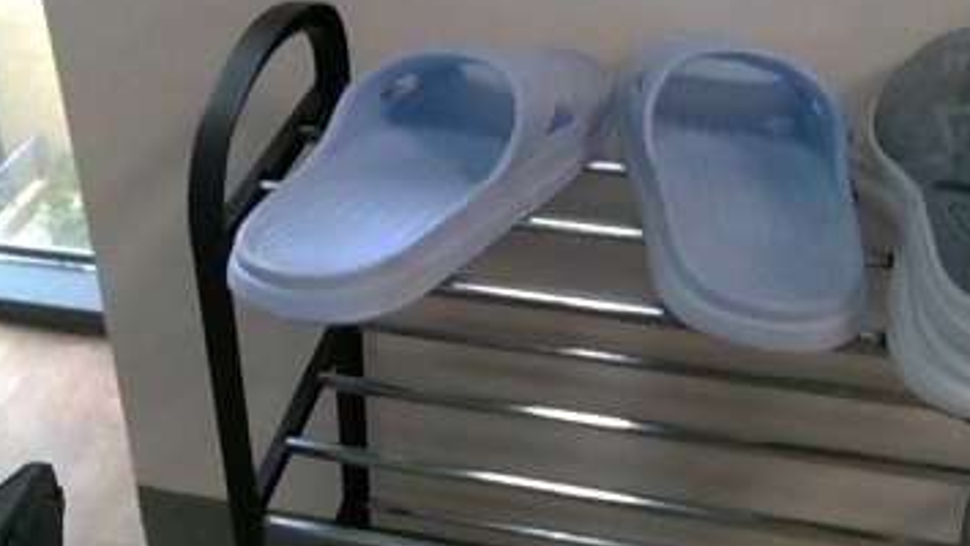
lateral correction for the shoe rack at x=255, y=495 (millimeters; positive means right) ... -88
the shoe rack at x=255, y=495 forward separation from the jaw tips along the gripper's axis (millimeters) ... 310
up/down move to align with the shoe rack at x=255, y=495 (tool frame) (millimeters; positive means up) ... -282
